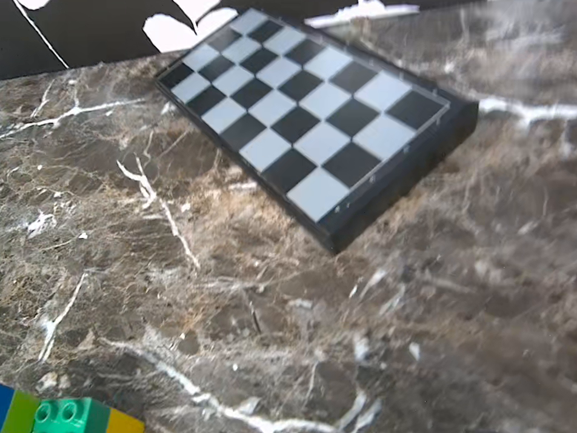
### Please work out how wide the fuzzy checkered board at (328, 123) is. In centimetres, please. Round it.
roughly 14 cm

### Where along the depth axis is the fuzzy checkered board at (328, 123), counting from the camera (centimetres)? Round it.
roughly 32 cm

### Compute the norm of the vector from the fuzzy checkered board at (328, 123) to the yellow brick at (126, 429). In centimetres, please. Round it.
roughly 24 cm

